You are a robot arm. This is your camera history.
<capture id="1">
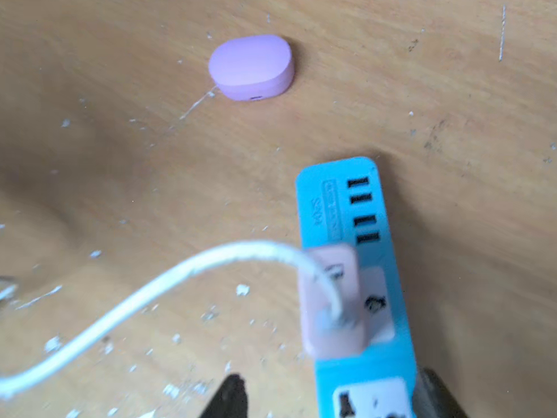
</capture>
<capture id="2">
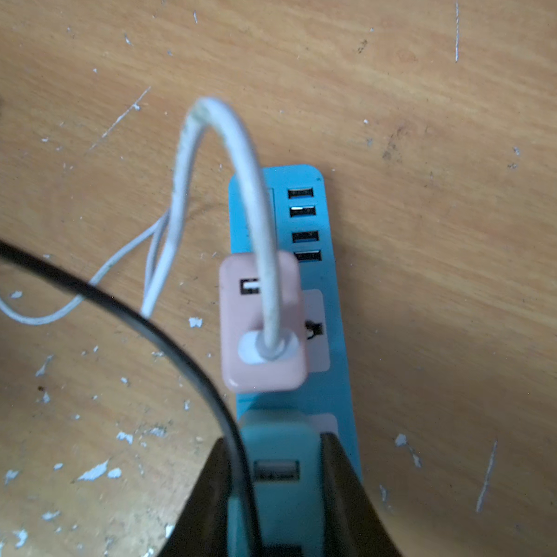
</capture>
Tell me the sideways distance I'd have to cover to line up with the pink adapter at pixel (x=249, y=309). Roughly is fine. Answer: left 5 millimetres
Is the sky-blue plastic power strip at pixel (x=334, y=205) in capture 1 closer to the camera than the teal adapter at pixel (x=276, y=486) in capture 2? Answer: no
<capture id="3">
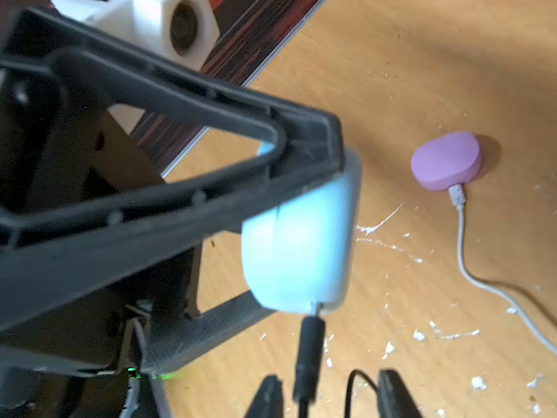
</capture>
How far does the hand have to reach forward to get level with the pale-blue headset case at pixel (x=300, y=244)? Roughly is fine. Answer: 8 millimetres
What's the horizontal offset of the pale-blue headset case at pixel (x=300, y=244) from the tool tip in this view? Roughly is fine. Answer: left 5 millimetres
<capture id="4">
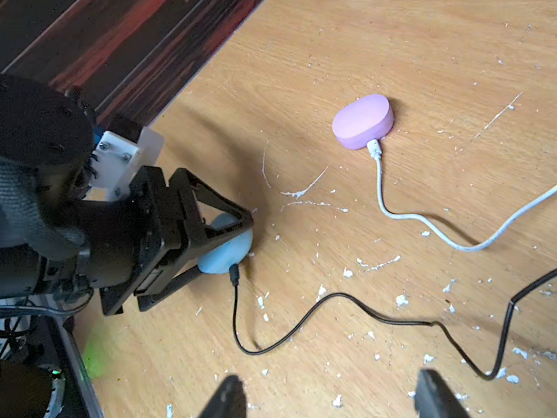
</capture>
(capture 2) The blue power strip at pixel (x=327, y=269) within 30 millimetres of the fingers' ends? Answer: no
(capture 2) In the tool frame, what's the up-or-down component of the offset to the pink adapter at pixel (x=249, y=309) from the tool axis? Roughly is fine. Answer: up 39 millimetres
